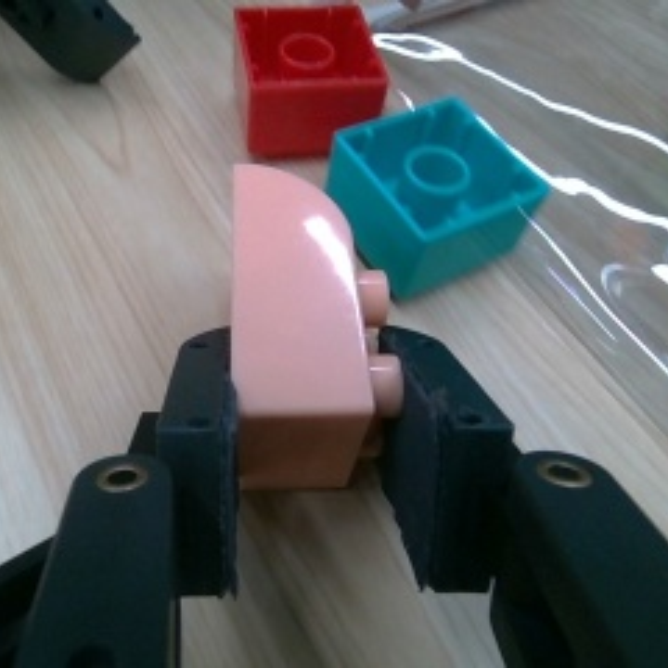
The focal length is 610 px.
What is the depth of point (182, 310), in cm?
12.6
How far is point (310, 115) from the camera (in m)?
0.137
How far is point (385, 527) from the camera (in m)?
0.104
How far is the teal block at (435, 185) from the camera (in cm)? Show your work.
Real size ≈ 3.6 cm
Edge pixels: (397, 115), (480, 266)
Size in pixels = √((480 − 397)² + (266 − 115)²) = 172 px
Depth = focal length × real size / size in pixels = 610 × 3.6 / 172 = 12.8 cm
